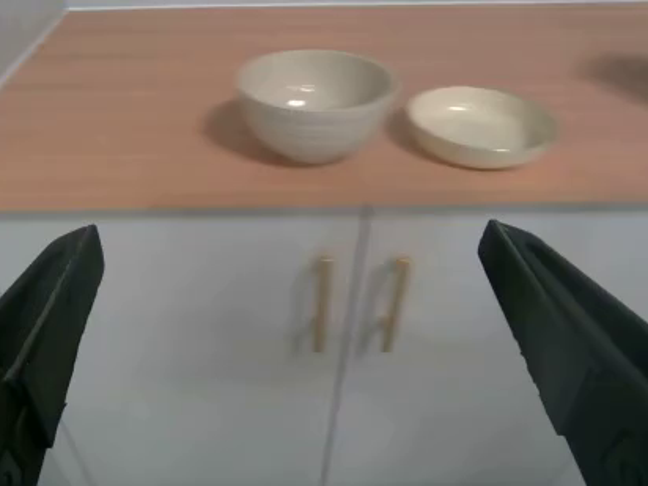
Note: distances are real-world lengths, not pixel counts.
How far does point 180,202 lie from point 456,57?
489mm

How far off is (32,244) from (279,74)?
29.2cm

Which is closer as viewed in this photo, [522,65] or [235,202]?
[235,202]

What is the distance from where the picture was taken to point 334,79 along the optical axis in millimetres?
531

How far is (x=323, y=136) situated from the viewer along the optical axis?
431mm

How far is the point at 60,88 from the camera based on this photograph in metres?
0.55

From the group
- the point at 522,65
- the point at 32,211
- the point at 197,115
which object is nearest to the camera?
the point at 32,211

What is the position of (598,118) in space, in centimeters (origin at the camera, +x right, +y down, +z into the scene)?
(28.6, -13.0, 58.0)

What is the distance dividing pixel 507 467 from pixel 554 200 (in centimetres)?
52.0

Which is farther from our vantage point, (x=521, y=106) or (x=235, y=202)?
(x=521, y=106)

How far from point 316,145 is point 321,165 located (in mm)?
21

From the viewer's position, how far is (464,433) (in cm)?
70.9

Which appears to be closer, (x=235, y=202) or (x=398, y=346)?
(x=235, y=202)

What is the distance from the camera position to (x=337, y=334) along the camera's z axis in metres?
0.54

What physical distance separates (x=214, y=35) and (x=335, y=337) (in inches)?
19.38

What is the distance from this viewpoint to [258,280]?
1.561 ft

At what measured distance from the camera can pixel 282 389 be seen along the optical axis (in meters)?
0.60

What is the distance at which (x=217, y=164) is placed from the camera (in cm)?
44.4

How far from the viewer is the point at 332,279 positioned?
1.594ft

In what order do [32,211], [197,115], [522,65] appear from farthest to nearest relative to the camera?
[522,65] → [197,115] → [32,211]

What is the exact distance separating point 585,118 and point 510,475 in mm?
551

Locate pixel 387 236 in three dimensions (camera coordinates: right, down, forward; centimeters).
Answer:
(5.4, -0.5, 45.9)

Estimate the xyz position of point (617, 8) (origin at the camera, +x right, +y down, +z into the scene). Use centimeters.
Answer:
(46.7, -37.7, 89.6)
